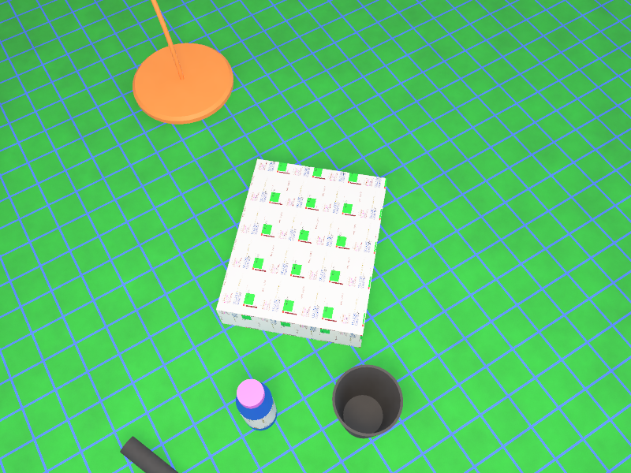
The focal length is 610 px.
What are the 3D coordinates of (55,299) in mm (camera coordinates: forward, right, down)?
(859, -366, 88)

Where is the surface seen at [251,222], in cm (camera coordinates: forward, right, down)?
(84.6, -8.9, -1.9)

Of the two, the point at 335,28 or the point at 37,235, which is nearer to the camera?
the point at 37,235

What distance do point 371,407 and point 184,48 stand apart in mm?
668

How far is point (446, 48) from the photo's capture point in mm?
1058

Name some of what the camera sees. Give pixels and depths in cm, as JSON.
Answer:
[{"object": "bottle", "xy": [255, 404], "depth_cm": 66.9}, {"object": "box", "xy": [304, 253], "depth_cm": 82.4}, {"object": "cup", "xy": [367, 400], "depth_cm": 78.6}]

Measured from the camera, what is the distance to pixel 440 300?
33.47 inches

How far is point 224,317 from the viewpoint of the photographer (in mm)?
813

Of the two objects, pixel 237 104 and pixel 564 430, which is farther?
pixel 237 104

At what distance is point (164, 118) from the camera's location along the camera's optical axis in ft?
3.22

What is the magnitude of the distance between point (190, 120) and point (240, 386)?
481 mm

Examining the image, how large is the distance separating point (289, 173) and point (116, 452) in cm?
43.5

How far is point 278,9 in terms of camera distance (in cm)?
110.5

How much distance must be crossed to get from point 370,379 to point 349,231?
0.21m

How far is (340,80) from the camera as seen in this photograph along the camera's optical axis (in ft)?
3.38

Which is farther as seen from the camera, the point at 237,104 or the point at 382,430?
the point at 237,104

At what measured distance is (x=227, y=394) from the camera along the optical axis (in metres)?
0.80

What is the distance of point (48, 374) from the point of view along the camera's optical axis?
2.663 feet
